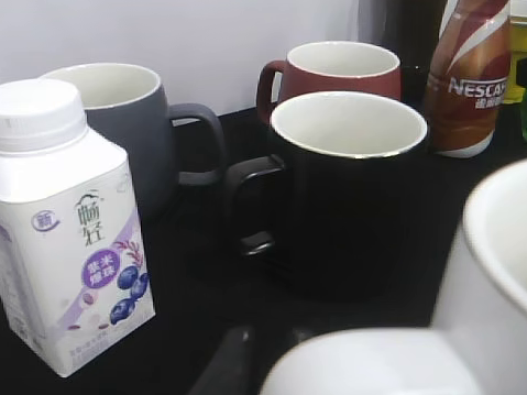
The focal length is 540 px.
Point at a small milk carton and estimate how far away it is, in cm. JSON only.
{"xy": [59, 226], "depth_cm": 20.7}
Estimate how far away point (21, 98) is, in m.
0.21
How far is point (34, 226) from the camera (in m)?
0.20
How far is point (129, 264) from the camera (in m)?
0.24
